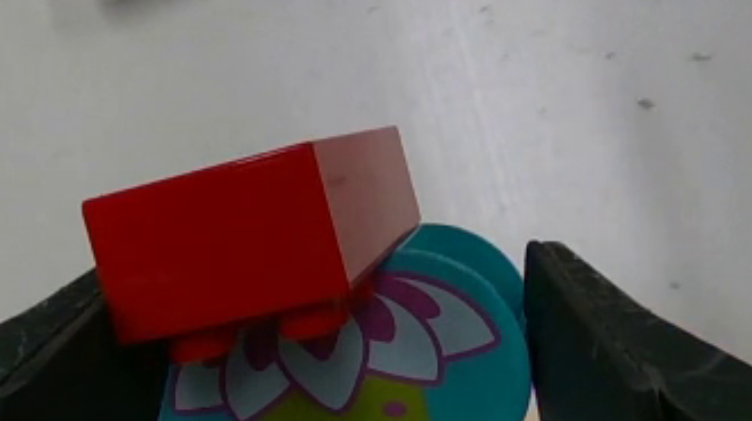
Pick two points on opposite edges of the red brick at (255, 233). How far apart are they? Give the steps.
Physical span ≈ 2.0 cm
Endpoints: (236, 159), (278, 318)
Apparent span = √((278 − 236)² + (318 − 159)²) = 164 px
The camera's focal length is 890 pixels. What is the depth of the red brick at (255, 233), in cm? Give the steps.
Depth = focal length × physical span ÷ apparent span = 890 × 2.0 ÷ 164 = 10.9 cm
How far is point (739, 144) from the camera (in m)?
0.33
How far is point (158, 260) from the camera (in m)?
0.11
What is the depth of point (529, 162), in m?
0.36
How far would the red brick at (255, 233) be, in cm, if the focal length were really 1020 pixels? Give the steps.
Depth = focal length × physical span ÷ apparent span = 1020 × 2.0 ÷ 164 = 12.4 cm
